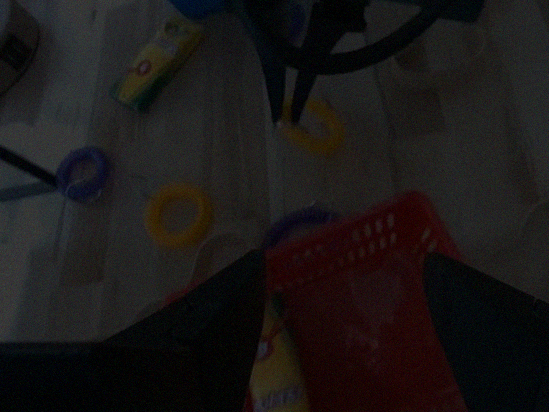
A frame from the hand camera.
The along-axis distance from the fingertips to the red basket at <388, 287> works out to 10.3 centimetres.
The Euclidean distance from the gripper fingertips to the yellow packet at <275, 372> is 11.1 centimetres.
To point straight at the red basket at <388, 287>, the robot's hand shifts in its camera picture down.
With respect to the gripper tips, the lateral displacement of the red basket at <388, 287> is 3.8 centimetres right.
